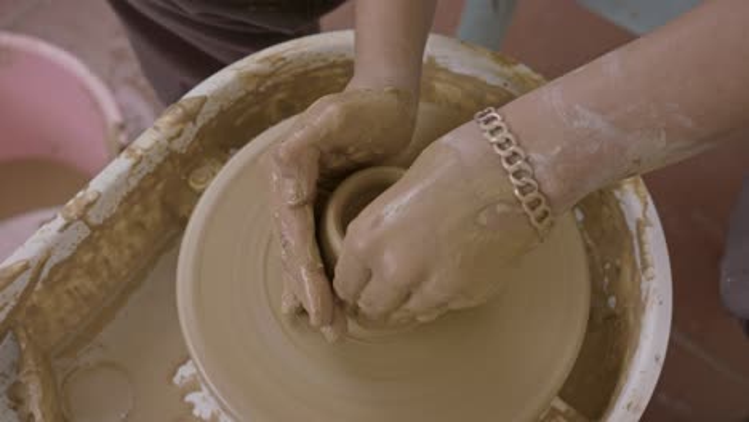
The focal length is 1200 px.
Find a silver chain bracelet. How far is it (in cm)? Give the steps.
Pixel: (517, 170)
Opposite edges: (485, 109), (548, 232)
Size in the image = sqrt((548 - 485)**2 + (232 - 109)**2) = 138 px
True size ~ 7.2 cm
Depth = focal length * true size / size in the image = 1200 * 7.2 / 138 = 62.6 cm
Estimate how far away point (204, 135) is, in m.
0.850
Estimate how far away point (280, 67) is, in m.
0.857
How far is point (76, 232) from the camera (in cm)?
77.7
